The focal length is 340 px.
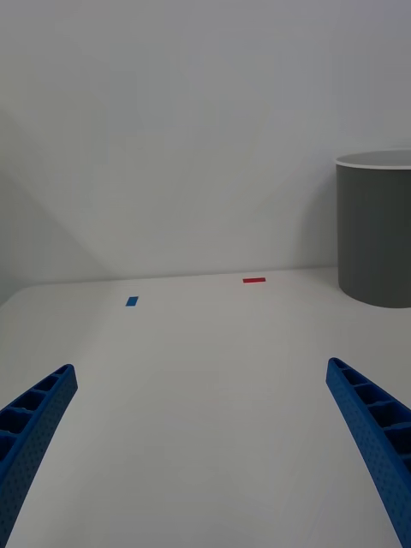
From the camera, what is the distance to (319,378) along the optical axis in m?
0.42

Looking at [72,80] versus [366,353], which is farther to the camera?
[72,80]

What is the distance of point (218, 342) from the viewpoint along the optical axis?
0.51 metres

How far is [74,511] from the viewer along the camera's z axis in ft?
0.99

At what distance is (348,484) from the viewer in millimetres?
299

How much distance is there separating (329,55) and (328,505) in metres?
0.63

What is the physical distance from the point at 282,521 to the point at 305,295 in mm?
398

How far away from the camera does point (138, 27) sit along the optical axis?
0.55 metres

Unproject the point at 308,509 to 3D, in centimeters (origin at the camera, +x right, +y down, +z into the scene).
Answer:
(8.9, 20.0, 28.4)

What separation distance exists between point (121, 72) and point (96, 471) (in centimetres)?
59.8

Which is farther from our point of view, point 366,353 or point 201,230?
point 201,230

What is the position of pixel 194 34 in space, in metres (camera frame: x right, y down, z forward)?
(-0.016, -0.396, 0.546)

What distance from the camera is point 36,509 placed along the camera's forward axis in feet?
1.00

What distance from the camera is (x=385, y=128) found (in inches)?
23.41

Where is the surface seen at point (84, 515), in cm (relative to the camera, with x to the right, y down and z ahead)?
(-10.7, 21.4, 29.8)

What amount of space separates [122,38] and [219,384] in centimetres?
57.0

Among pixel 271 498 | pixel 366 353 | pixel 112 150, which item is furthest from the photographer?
pixel 112 150

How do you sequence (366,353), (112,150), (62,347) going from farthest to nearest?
(112,150)
(62,347)
(366,353)

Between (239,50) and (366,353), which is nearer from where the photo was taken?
(366,353)

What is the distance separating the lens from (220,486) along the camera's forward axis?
0.31 meters

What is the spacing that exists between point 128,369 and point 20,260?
0.45 meters

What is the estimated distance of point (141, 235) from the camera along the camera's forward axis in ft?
2.33

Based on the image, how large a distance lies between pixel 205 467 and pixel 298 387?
0.495 feet
